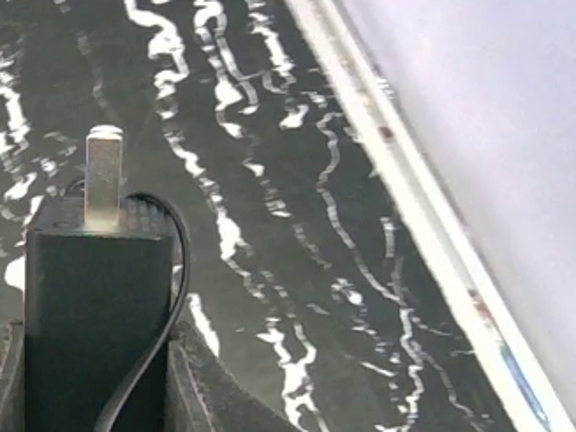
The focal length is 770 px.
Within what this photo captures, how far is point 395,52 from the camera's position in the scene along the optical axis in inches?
22.72

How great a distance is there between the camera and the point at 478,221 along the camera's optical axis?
0.530 metres

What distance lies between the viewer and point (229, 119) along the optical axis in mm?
528

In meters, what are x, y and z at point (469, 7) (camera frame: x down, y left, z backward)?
(-0.123, -0.103, -0.494)

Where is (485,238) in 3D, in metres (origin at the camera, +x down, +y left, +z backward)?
(0.015, -0.121, -0.527)

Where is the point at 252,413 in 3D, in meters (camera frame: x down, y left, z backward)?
(0.025, 0.005, -0.099)

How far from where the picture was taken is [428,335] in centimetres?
48.1

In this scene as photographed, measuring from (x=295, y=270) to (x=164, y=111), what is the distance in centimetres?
14.1

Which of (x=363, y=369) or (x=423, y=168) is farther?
(x=423, y=168)

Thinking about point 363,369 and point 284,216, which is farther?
point 284,216

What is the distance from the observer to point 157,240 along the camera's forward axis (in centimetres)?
12.8

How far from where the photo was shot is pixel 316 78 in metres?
0.559

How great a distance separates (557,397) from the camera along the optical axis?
1.626 ft

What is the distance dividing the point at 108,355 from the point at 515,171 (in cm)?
40.6

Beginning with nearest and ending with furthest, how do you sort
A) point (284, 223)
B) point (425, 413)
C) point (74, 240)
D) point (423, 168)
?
point (74, 240) < point (425, 413) < point (284, 223) < point (423, 168)

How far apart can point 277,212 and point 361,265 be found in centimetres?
6.1

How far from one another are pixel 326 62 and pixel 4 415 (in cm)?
49.5

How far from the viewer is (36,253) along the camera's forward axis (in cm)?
12.4

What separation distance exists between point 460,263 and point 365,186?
7.5 cm

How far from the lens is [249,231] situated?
49.0 centimetres

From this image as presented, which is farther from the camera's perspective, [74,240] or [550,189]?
[550,189]

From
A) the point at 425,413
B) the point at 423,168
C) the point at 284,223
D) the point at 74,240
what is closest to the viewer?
the point at 74,240

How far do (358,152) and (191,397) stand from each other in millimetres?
442
